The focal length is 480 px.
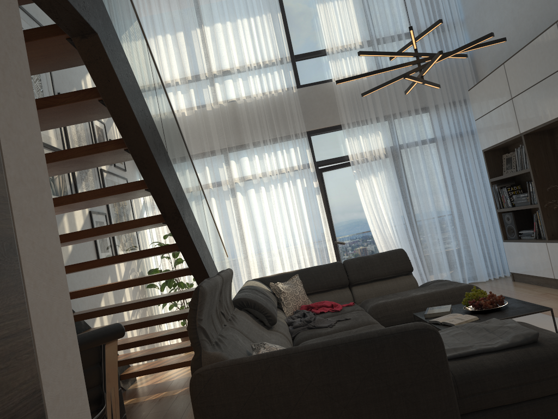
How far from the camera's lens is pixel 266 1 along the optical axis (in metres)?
6.65

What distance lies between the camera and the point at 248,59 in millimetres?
6601

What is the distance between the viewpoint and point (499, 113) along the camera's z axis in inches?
217

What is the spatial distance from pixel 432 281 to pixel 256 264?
242 cm

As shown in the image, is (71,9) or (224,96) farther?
(224,96)

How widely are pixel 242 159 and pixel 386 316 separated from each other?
3.36 metres

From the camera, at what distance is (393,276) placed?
4.76m

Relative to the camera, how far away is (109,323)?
4.52 m

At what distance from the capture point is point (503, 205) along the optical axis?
5.94 meters

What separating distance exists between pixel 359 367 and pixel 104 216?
370 centimetres

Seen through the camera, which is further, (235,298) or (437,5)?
(437,5)

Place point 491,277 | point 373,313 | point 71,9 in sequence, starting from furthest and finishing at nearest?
point 491,277 > point 373,313 > point 71,9

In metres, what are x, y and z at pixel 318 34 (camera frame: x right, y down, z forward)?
(0.56, -2.50, 6.90)

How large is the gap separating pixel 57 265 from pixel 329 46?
20.8 feet

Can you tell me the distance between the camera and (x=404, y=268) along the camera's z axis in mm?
4742

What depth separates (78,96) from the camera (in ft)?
6.83

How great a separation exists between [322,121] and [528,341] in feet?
16.0

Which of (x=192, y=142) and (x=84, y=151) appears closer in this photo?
(x=84, y=151)

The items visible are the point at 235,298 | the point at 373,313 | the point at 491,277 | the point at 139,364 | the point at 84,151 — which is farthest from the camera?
the point at 491,277

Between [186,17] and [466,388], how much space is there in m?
6.10

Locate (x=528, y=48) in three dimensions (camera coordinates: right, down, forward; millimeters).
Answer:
(2430, -1569, 4710)

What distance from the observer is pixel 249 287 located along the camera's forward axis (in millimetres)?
4095

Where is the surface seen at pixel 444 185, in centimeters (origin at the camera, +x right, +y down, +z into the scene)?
(225, -32, 656)
